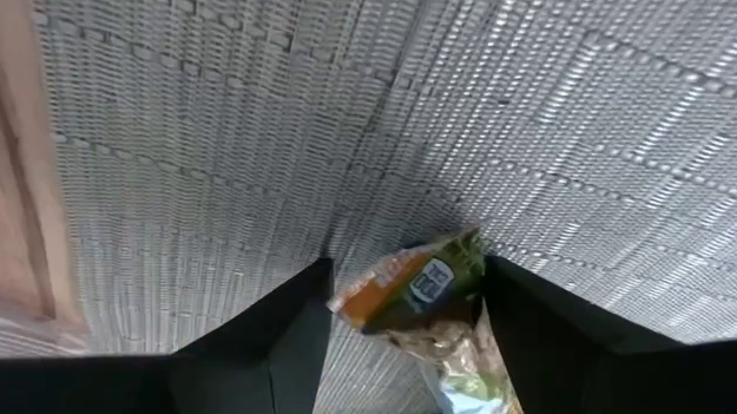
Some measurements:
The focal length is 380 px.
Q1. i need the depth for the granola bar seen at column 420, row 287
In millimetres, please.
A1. The camera is 93 millimetres from the granola bar seen at column 420, row 287.

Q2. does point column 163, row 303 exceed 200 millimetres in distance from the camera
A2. no

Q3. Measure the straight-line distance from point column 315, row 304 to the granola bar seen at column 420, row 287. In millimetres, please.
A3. About 26 millimetres.

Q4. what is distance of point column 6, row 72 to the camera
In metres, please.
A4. Around 0.075 metres.

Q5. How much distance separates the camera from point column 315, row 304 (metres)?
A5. That's 0.084 metres.

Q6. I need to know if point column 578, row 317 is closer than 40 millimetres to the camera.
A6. no

